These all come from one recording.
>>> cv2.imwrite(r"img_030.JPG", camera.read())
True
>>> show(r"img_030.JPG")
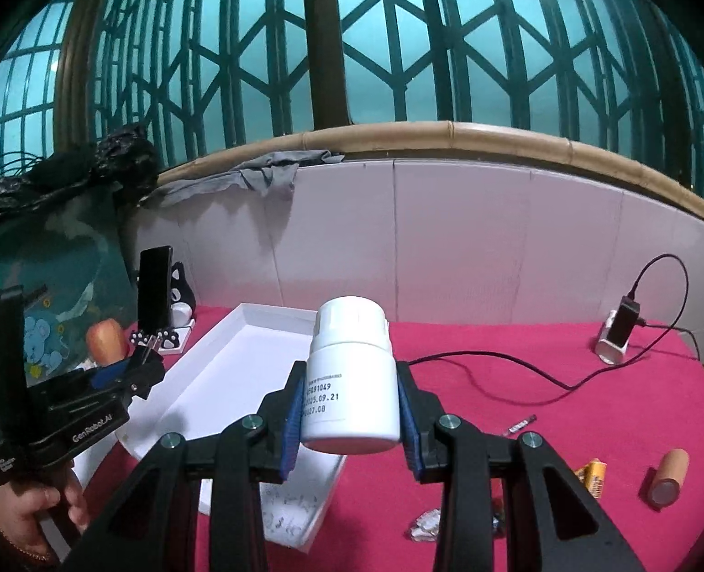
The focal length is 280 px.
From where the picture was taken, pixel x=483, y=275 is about 39.1 cm away.
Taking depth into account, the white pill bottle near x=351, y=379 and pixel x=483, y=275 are 36.4 cm apart.
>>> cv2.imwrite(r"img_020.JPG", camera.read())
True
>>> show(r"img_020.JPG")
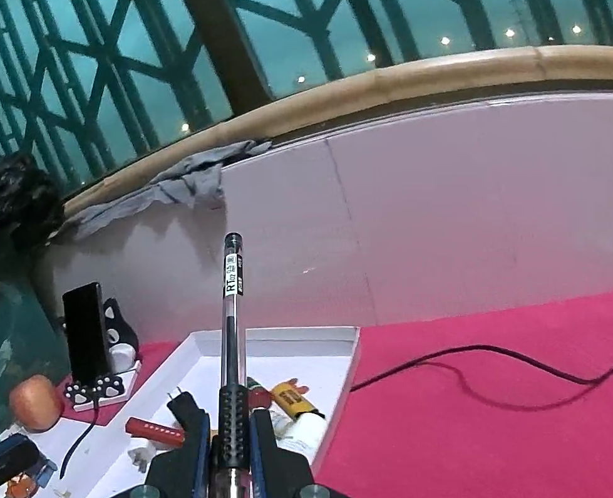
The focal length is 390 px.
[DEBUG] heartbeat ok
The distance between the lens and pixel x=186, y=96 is 66.3 cm.
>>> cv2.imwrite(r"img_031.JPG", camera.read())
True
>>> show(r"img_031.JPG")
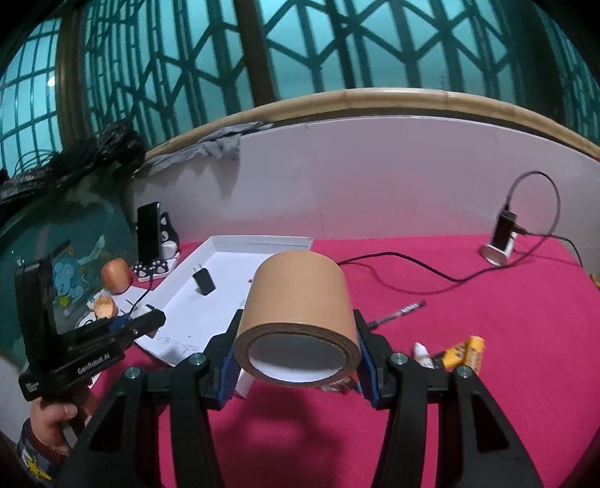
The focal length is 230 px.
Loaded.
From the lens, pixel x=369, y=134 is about 36.5 cm away.
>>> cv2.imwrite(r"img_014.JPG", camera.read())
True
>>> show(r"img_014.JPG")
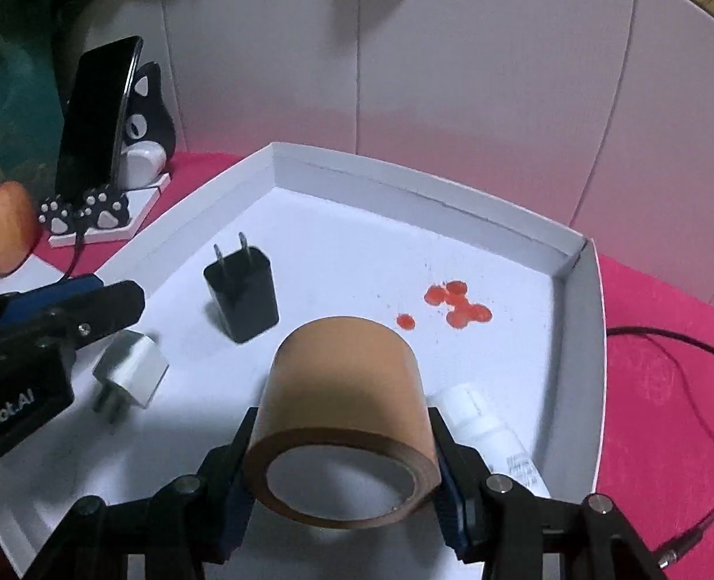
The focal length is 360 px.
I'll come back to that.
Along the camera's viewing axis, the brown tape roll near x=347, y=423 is 7.2 cm out.
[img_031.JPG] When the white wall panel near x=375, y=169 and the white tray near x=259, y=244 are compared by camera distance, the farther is the white tray.
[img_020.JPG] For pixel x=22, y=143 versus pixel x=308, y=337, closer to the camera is pixel x=308, y=337.
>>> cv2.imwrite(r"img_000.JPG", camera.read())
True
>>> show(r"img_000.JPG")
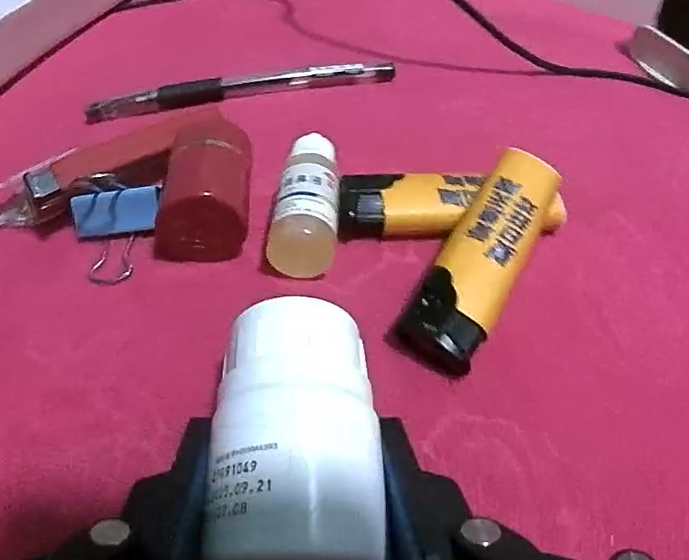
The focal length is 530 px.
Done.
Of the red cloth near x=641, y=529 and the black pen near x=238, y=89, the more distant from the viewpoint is the black pen.
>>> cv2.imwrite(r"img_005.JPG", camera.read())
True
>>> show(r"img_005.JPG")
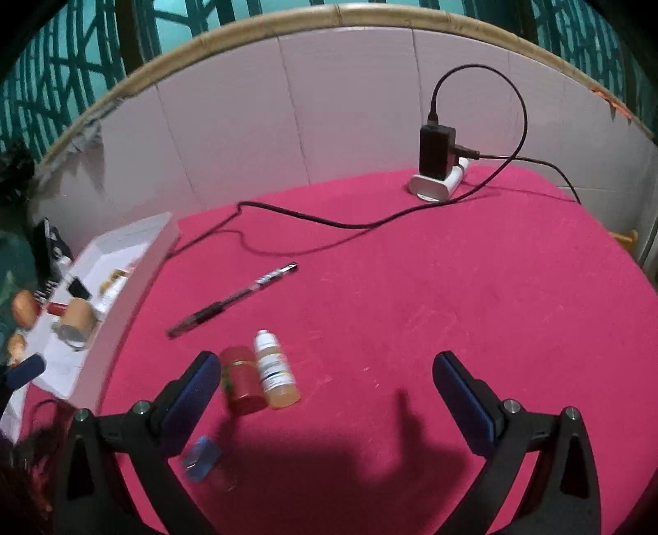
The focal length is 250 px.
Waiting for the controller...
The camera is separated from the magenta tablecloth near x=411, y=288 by 21.1 cm.
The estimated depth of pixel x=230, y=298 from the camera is 22.9 cm.
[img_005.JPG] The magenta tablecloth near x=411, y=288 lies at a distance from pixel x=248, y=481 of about 19.7 cm.
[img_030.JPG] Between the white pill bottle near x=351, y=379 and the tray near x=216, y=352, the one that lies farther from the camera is the tray.
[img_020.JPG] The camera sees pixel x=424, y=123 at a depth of 40.1 cm.
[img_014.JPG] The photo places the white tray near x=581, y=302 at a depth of 18.3 cm.
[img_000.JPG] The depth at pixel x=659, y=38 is 27.6 cm.
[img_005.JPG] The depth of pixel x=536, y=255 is 20.5 cm.
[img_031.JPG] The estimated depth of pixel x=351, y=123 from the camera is 36.1 cm.
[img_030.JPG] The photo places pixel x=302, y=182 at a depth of 38.1 cm.
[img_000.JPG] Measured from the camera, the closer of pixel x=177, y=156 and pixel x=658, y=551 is pixel x=658, y=551.
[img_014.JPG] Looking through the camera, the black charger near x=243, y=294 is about 15.9 cm away.
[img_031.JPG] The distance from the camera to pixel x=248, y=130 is 41.6 cm.
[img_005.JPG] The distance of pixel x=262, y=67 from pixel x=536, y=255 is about 41.9 cm.
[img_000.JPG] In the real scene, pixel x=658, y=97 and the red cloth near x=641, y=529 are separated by 26.2 cm, point to point.
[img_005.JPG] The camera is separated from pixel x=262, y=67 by 25.5 cm.
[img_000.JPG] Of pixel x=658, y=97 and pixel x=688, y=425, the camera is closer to pixel x=688, y=425.
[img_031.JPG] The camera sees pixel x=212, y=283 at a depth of 40.4 cm.
